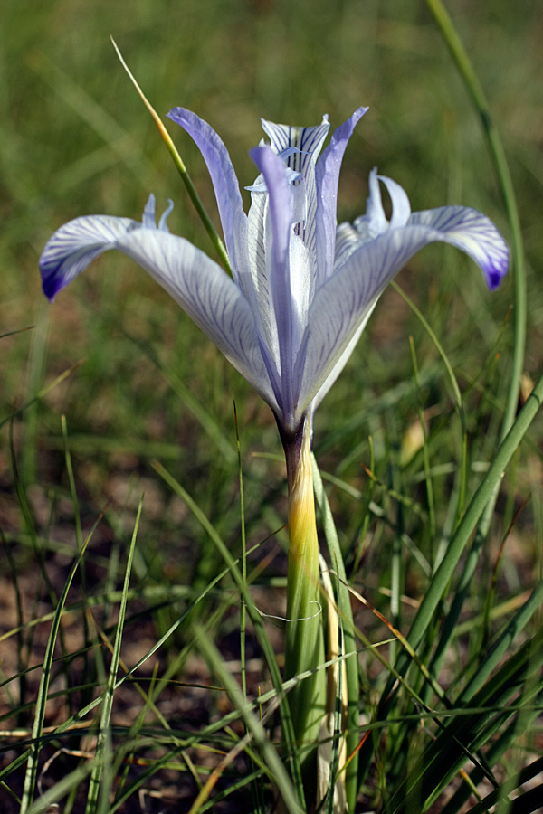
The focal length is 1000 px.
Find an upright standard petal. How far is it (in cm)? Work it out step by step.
Pixel: (281, 266)
Edges: (267, 146), (289, 423)
Size in pixels = √((289 - 267)² + (423 - 146)²) = 278 px
True size ≈ 4.3 cm
Depth = focal length × true size / size in pixels = 1000 × 4.3 / 278 = 15.5 cm
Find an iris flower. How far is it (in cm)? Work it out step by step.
Pixel: (284, 325)
Edges: (268, 124), (338, 797)
Size in pixels = √((338 - 268)² + (797 - 124)²) = 677 px
True size ≈ 11.2 cm
Depth = focal length × true size / size in pixels = 1000 × 11.2 / 677 = 16.5 cm
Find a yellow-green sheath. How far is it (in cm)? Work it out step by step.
Pixel: (302, 598)
Edges: (302, 427), (308, 766)
Size in pixels = √((308 - 302)² + (766 - 427)²) = 339 px
True size ≈ 5.8 cm
Depth = focal length × true size / size in pixels = 1000 × 5.8 / 339 = 17.1 cm
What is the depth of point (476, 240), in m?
0.155
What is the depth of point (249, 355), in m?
0.165
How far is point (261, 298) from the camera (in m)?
0.170
